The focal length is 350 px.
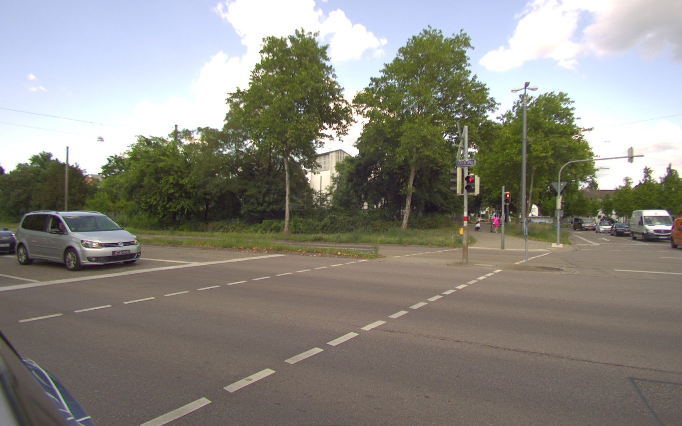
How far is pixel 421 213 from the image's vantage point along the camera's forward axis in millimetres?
35964

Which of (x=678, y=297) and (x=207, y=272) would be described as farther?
(x=207, y=272)

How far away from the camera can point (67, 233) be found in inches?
379

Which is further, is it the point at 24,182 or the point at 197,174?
the point at 24,182

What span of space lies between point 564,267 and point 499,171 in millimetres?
26299

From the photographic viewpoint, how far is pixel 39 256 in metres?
10.4

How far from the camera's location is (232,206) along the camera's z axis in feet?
113

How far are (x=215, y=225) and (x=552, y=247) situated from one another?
2552 centimetres

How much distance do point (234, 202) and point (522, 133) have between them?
27280 millimetres

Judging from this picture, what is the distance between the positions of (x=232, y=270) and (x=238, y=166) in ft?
82.5

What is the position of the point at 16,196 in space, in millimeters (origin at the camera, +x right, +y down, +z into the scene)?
(-48440, -2239, 53742)

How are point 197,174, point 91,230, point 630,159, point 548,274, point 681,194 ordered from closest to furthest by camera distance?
point 548,274 → point 91,230 → point 630,159 → point 197,174 → point 681,194

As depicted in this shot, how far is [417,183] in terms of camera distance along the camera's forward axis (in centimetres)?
3221

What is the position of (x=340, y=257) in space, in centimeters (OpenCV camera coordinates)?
(17, 156, 1254)

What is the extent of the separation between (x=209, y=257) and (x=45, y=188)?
5389 cm

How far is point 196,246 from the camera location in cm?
1599

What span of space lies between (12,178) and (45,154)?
6099 millimetres

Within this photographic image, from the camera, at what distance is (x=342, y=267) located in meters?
10.3

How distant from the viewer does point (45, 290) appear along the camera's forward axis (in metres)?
7.17

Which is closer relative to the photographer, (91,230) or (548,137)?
(91,230)

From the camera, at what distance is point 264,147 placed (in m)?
24.7

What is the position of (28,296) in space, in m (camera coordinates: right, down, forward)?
(-5.79, 1.56, 6.67)

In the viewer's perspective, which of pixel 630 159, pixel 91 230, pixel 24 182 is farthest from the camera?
pixel 24 182
